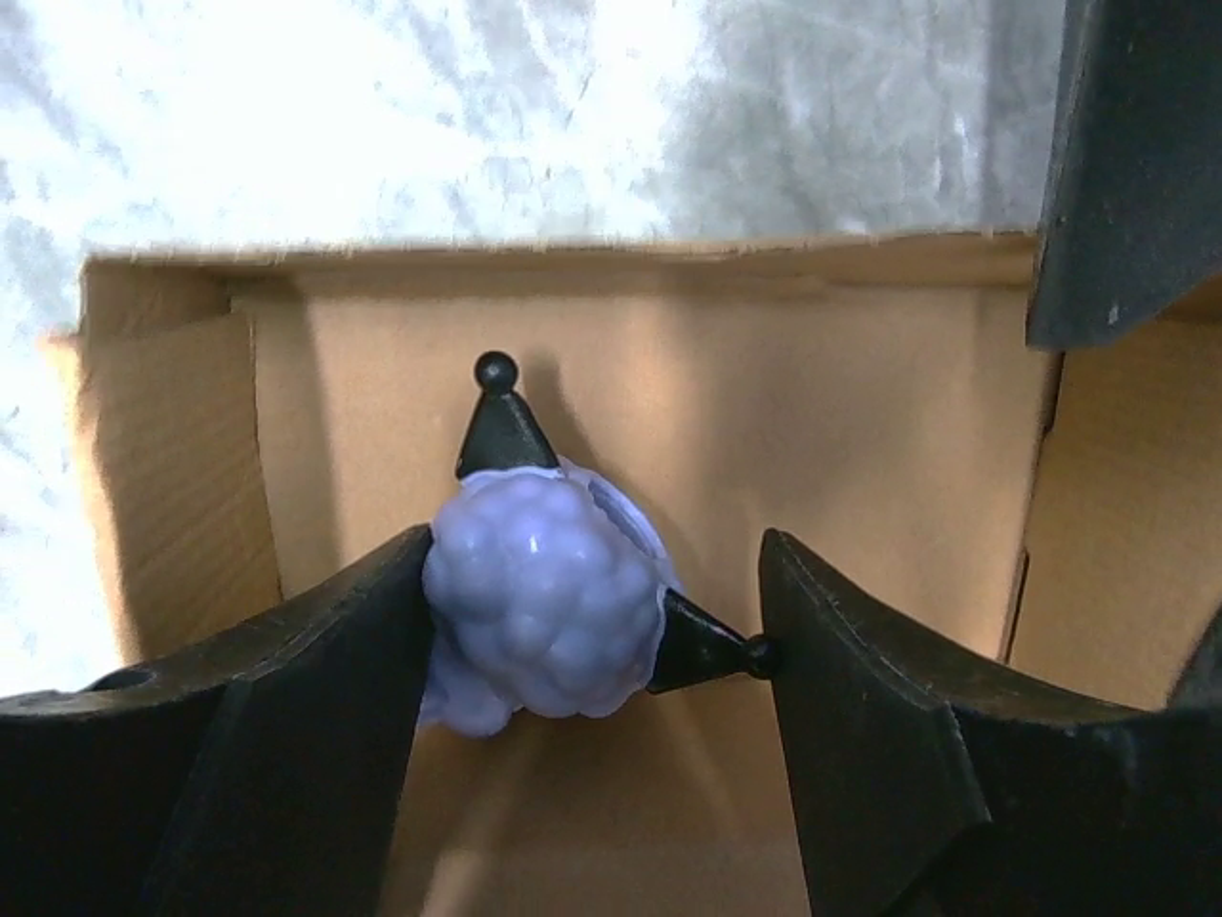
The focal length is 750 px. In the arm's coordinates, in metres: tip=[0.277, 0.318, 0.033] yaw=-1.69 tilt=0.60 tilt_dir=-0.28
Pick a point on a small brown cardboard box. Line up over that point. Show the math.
Small brown cardboard box: pixel (842, 392)
Where the gripper would land: (598, 547)
Offset right in the image ≈ 0.055 m
Offset up in the image ≈ 0.027 m
Image right, in the arm's axes = (cos(yaw), sin(yaw)) = (cos(-1.69), sin(-1.69)) = (-0.119, -0.993)
Image up, in the arm's axes = (-sin(yaw), cos(yaw)) = (0.993, -0.119)
Move = offset right × image right + offset up × image up = 0.055 × (-0.119, -0.993) + 0.027 × (0.993, -0.119) = (0.020, -0.058) m
Target = tip + move = (0.277, 0.318) + (0.020, -0.058) = (0.297, 0.260) m
Length of the move = √(0.020² + (-0.058)²) = 0.061 m
Already lined up (within 0.02 m)? 0.061 ≥ 0.02, so no
